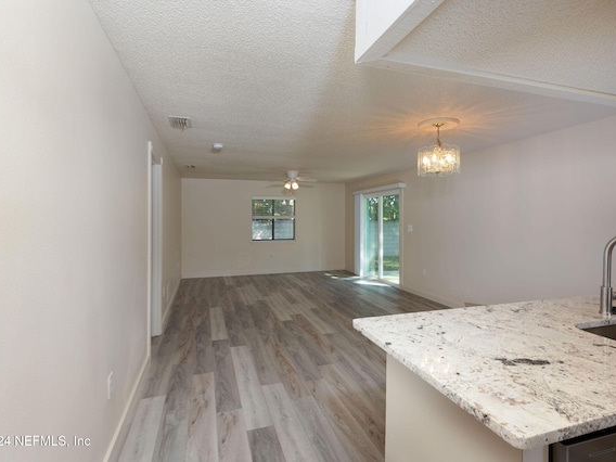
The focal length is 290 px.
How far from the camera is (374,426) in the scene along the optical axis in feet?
6.19

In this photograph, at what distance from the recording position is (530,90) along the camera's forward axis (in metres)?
1.56

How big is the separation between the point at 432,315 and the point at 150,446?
69.5 inches

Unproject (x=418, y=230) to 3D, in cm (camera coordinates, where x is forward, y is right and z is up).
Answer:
(526, 199, 1)

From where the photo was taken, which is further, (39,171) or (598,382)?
(39,171)

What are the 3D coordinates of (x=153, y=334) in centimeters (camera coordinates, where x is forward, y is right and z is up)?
(338, -173, -116)

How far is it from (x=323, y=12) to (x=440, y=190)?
12.9 feet

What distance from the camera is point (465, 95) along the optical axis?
2244 millimetres

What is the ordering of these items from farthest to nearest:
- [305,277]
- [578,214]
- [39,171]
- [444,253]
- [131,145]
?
[305,277], [444,253], [578,214], [131,145], [39,171]

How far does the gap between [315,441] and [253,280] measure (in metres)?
5.04

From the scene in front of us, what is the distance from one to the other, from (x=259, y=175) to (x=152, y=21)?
192 inches

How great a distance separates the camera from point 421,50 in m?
1.23

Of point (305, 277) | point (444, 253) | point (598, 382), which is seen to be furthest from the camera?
point (305, 277)

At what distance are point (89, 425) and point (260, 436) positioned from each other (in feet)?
3.00

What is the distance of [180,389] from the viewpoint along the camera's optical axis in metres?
2.32

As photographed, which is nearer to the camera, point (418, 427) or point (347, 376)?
point (418, 427)

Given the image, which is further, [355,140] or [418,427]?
[355,140]

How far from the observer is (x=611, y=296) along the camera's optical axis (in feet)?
4.32

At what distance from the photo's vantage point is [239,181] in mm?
7202

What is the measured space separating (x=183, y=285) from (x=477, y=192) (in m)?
5.58

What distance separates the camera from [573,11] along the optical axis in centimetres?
108

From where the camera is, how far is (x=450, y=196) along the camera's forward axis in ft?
14.8

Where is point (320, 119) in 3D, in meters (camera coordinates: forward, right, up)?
(2.82, 0.12, 1.06)
